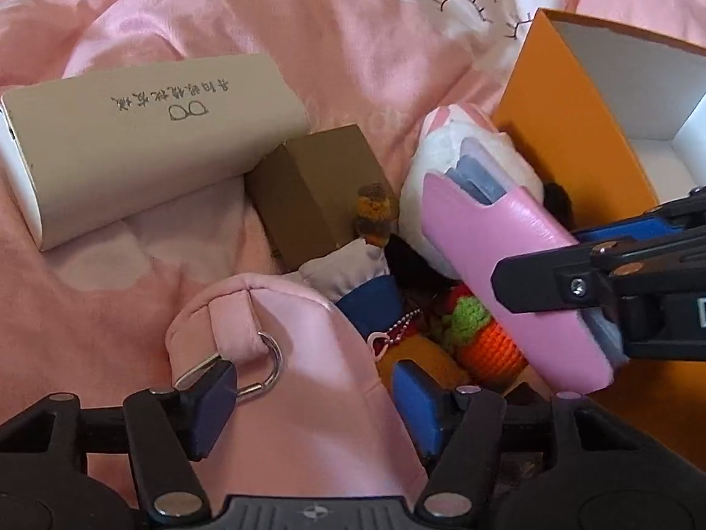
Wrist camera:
**Is the brown box near x=319, y=190 narrow enough to be grasped by fingers that can open only to 200 mm? Reply YES or NO.**
YES

**Is the brown box near x=319, y=190 found to the left or right of the orange box near x=576, y=147 in this wrist-cam image?**
left

**Does the orange box near x=576, y=147 appear to the left or to the right of the beige case near x=148, y=141 in the frame?**
right

